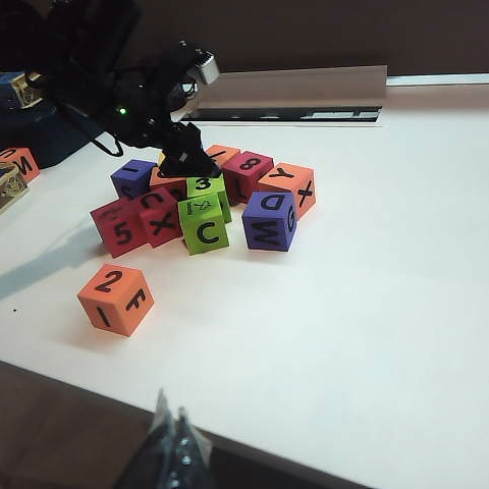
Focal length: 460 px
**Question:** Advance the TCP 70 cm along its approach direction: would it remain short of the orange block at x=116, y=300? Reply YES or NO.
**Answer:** NO

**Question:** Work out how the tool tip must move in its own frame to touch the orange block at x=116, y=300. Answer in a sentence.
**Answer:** It's 9.7 cm to the left, 20.9 cm down and 30.0 cm forward.

